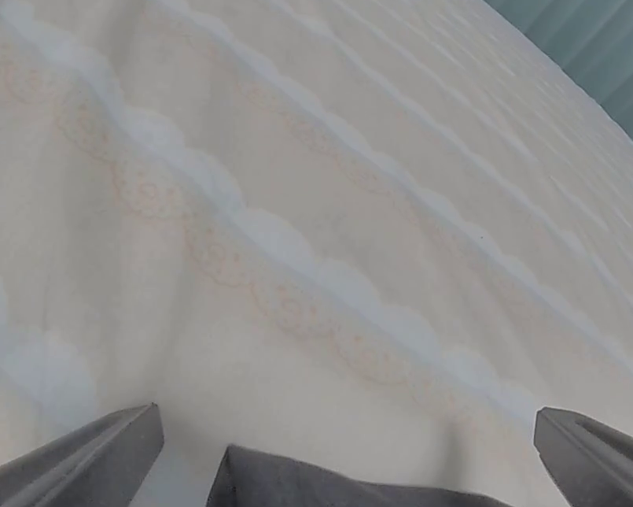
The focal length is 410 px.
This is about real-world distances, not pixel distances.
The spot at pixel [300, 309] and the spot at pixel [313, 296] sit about 0.7cm from each other.
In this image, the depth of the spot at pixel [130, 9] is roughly 15.7cm.
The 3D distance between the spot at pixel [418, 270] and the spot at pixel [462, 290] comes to 2.4cm.
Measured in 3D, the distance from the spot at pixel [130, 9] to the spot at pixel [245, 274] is 13.6cm.
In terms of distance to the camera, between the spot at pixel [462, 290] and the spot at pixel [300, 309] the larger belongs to the spot at pixel [462, 290].
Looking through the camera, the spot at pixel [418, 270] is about 16.0cm away.
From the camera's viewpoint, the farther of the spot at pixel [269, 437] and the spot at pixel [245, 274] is the spot at pixel [245, 274].
